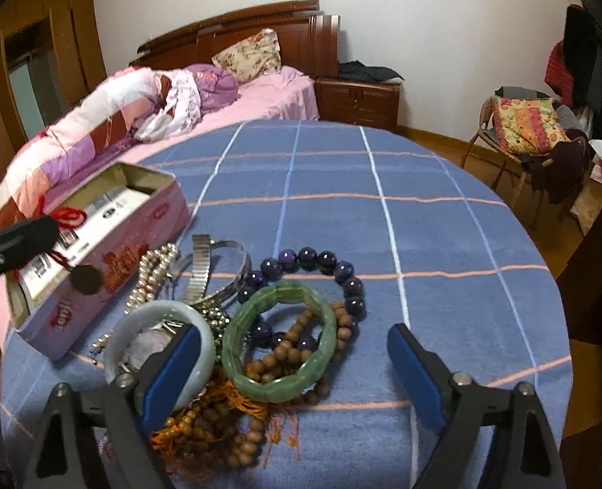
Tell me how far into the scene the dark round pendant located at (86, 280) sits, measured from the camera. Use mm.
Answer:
142
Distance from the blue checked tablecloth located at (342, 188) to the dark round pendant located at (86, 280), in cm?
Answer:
23.9
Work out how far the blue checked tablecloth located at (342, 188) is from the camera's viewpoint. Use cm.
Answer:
24.6
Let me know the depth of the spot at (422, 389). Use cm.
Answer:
6.9
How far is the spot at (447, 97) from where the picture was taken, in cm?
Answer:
146.1
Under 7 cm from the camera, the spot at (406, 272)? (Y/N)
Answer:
N
